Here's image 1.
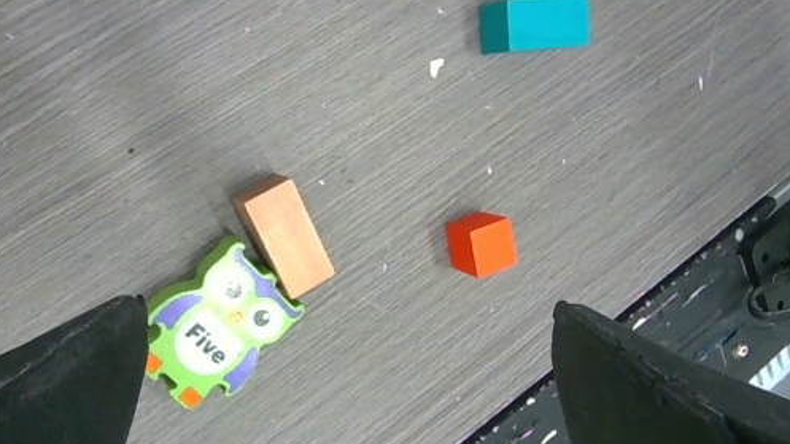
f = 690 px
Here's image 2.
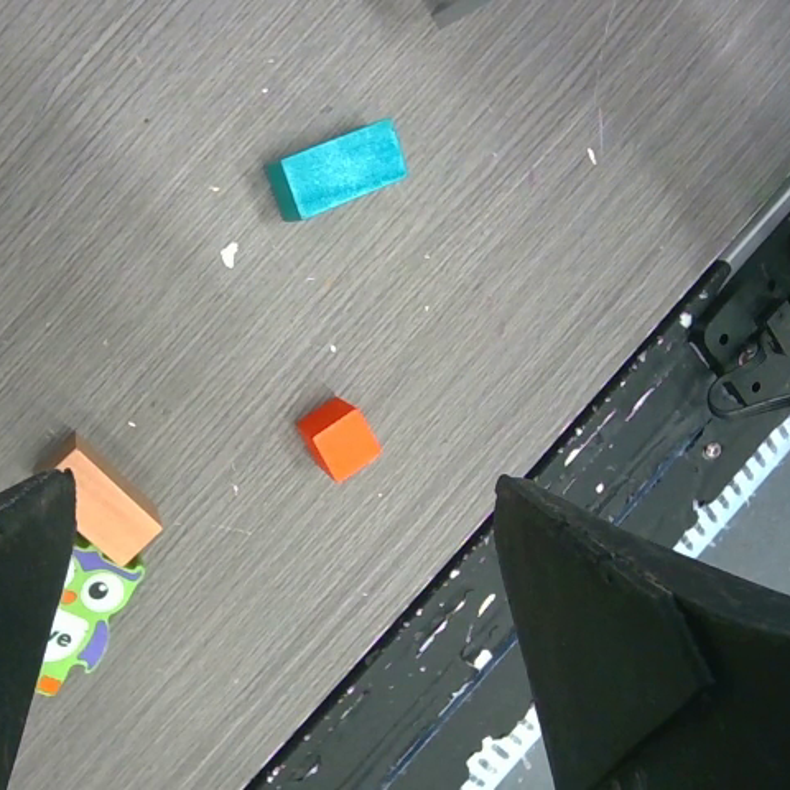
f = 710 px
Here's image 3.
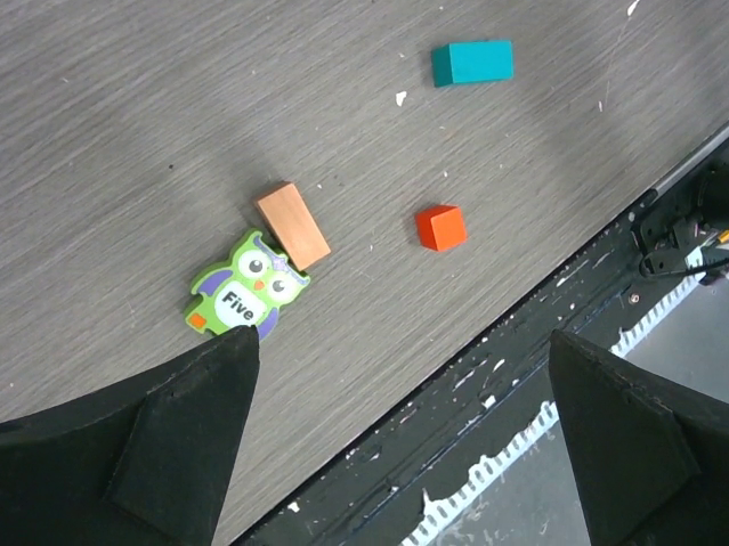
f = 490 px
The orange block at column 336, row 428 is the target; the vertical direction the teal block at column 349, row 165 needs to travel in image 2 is down.
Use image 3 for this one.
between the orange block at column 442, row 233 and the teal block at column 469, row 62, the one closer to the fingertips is the orange block.
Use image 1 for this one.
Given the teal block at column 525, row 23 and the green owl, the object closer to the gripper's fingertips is the green owl.
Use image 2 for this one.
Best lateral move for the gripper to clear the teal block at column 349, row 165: left.
